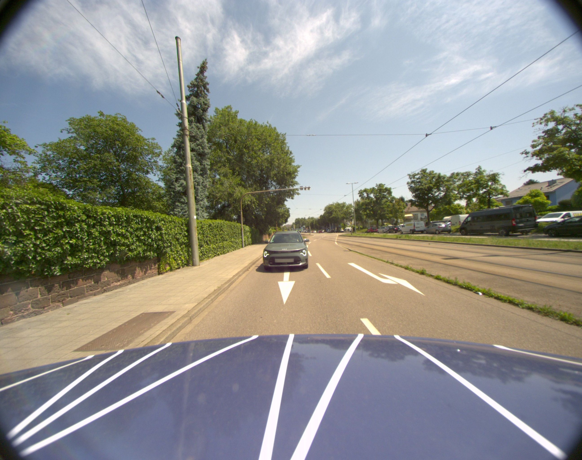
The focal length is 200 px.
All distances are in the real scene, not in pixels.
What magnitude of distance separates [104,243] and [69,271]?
0.99 m

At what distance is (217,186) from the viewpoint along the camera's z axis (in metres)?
21.0

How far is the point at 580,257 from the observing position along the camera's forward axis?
788cm

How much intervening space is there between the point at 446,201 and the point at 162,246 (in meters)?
35.5

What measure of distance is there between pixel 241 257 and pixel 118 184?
13.7m

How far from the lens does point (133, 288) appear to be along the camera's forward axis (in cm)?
649

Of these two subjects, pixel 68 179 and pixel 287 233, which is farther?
pixel 68 179

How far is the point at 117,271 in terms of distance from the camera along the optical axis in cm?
593

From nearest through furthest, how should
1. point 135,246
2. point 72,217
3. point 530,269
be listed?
point 72,217
point 135,246
point 530,269

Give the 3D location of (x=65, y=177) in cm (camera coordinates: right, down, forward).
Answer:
(-1631, -391, 1471)

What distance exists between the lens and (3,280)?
3.52m

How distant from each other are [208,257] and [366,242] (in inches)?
715

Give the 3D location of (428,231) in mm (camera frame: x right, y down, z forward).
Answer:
(19077, -56, 28517)

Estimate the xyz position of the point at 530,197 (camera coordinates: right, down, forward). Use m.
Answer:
(46.20, -6.75, 39.71)

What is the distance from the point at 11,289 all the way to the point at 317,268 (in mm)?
8781

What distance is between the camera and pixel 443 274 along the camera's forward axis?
7.27 metres

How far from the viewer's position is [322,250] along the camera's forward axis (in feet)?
59.4

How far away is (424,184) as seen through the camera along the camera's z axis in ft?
101

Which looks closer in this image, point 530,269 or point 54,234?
point 54,234

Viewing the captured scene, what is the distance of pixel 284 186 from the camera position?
27.6m

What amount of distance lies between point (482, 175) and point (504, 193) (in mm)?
3127

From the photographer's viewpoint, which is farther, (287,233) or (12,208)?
(287,233)

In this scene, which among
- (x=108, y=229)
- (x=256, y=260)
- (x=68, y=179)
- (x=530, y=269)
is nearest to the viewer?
(x=108, y=229)
